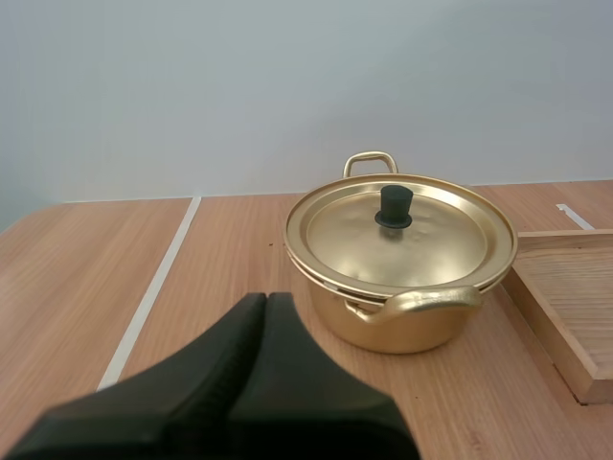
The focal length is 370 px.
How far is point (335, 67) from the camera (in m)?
0.41
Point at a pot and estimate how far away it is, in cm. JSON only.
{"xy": [398, 253], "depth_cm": 25.7}
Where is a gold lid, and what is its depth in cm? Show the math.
Pixel: (458, 241)
Edges: (304, 196), (499, 280)
Size in pixels = √((499 - 304)² + (280 - 196)²) = 212 px
Physical size ≈ 16.9 cm
Depth = focal length × physical size / size in pixels = 370 × 16.9 / 212 = 29.5 cm
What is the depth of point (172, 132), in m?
0.45
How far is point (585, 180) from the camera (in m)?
0.51
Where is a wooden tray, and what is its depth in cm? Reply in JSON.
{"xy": [558, 283], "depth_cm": 32.9}
